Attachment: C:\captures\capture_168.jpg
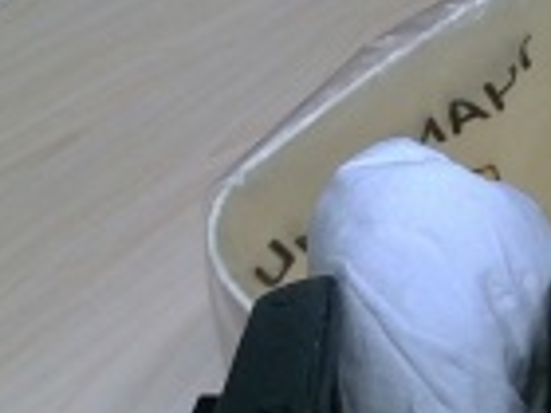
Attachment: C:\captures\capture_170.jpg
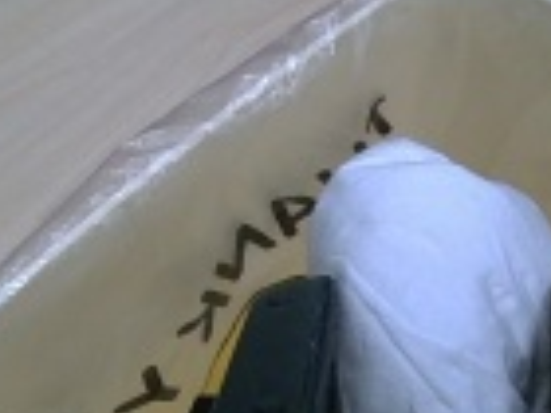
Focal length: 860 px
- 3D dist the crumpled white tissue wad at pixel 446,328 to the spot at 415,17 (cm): 9.0
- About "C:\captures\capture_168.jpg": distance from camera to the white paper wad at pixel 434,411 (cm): 9.8
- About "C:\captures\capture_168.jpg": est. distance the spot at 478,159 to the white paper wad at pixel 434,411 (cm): 18.6
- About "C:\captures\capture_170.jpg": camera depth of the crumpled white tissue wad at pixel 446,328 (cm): 10.4
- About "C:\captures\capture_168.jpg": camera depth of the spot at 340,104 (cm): 21.6
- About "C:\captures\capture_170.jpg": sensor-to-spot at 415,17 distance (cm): 17.6
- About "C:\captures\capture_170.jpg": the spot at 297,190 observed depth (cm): 18.1
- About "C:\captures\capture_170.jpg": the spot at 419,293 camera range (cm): 10.9
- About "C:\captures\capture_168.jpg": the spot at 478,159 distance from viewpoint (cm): 27.4
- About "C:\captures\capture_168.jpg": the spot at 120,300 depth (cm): 36.2
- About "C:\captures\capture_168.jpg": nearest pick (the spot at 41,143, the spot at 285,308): spot at 285,308
